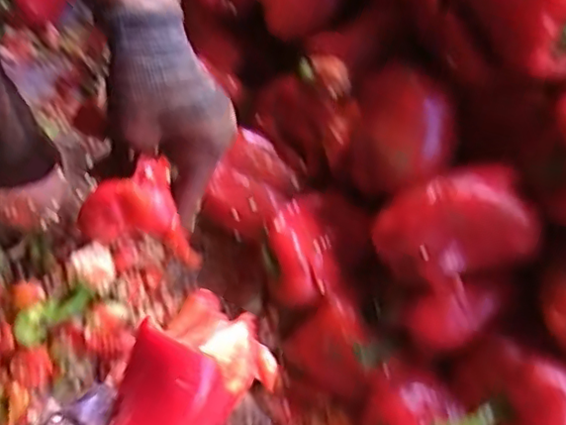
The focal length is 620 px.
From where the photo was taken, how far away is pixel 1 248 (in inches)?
22.95

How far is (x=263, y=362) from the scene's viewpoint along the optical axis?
29.0 centimetres

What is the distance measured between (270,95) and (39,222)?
223 millimetres

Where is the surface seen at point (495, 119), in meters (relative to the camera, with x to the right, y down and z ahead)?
(0.171, -0.075, 0.486)

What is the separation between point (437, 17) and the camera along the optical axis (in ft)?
1.577

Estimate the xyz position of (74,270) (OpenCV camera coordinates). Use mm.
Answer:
(-178, 50, 539)

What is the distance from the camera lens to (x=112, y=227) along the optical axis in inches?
14.03

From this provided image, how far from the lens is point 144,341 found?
10.34 inches

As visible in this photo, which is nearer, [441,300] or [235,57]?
[441,300]

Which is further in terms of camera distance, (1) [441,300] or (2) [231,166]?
(2) [231,166]

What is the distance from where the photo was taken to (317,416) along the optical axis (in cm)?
52.2

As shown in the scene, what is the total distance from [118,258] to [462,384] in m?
0.316

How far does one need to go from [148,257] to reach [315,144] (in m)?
0.184

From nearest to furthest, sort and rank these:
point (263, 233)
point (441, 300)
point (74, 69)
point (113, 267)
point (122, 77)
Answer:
point (122, 77) < point (441, 300) < point (263, 233) < point (113, 267) < point (74, 69)

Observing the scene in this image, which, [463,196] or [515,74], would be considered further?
[515,74]

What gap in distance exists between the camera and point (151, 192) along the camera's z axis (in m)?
0.350

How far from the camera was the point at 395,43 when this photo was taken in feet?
1.687

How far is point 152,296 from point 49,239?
0.346 ft

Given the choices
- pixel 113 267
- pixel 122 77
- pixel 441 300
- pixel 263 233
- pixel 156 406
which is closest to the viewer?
pixel 156 406

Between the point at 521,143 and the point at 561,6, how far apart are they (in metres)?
0.118

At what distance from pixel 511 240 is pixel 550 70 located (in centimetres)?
12.6

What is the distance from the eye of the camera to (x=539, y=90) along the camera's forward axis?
449 mm

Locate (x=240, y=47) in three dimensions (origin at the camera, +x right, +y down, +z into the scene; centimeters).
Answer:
(-4.0, -15.6, 58.6)
